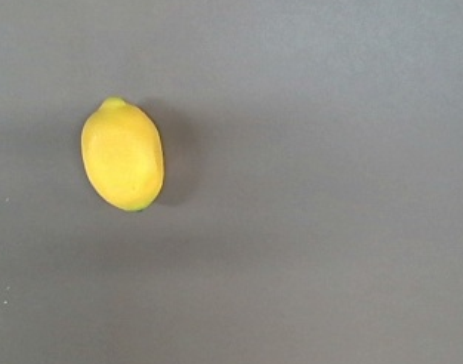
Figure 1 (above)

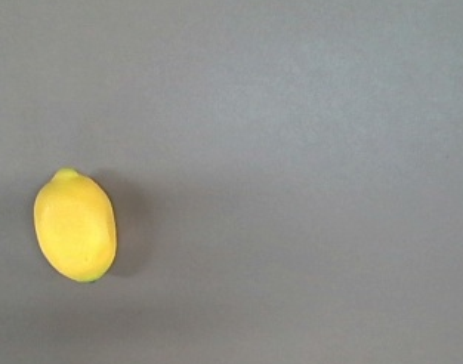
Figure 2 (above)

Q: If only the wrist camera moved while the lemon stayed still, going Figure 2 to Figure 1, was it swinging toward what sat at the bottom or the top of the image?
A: the bottom
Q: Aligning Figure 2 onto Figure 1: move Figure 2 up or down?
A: up
